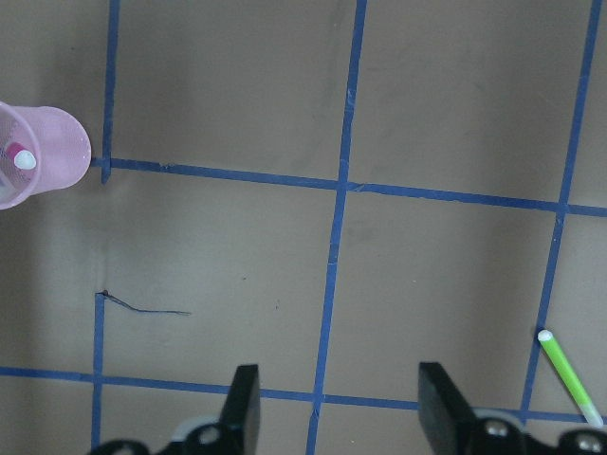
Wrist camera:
please estimate depth for the spot at 393,49
Answer: 44.5cm
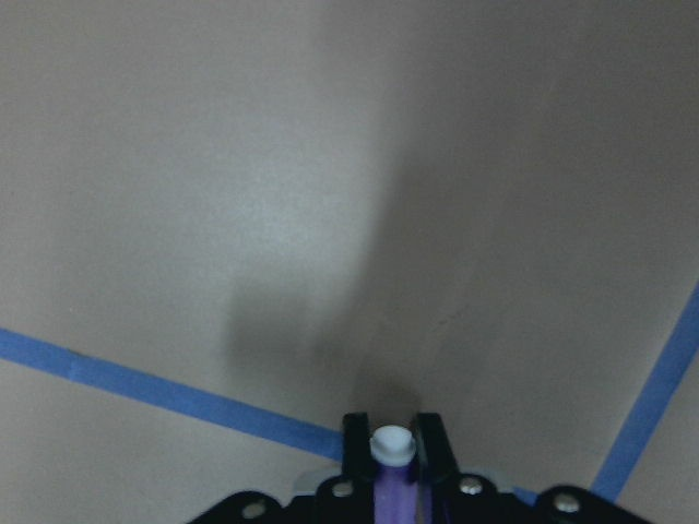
please estimate depth for the spot at 489,451
Answer: 18.2cm
